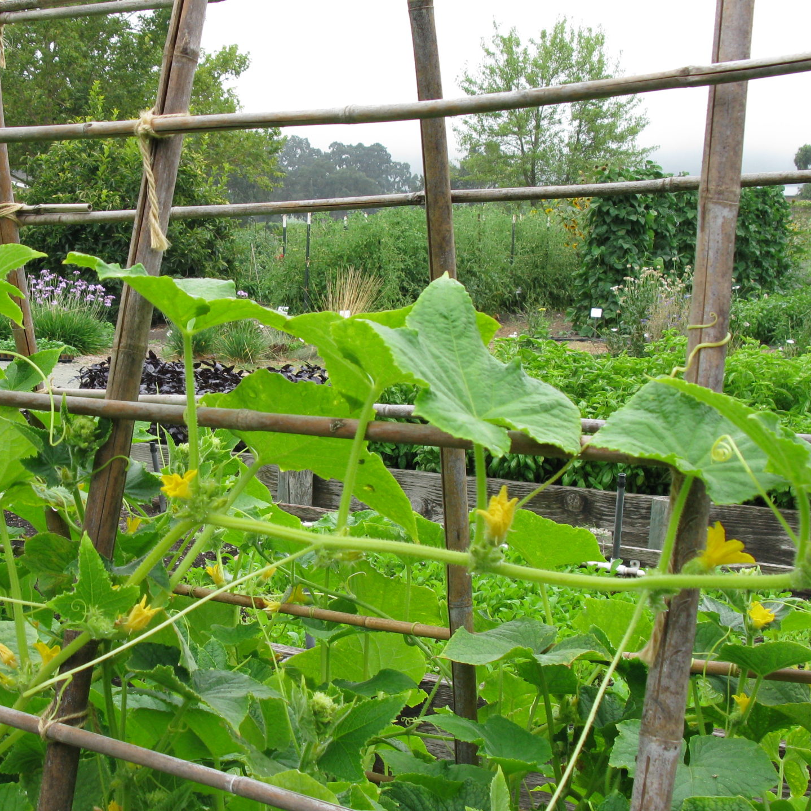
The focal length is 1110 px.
[request] camera to the green stem at (12, 583) distance pls
Report lengths in inches.
[reply] ~44.2 inches
[request] Depth comparison between the point at (705, 434) and the knotted rope at (151, 179): which is farther?
[reply] the knotted rope at (151, 179)
[request] Give the depth of the large green leaf at (474, 377) relative to the camera. Report lengths in inches.
[reply] ~35.0 inches
[request] Depth reading at the point at (93, 485) (inches)?
[reply] ~45.9 inches
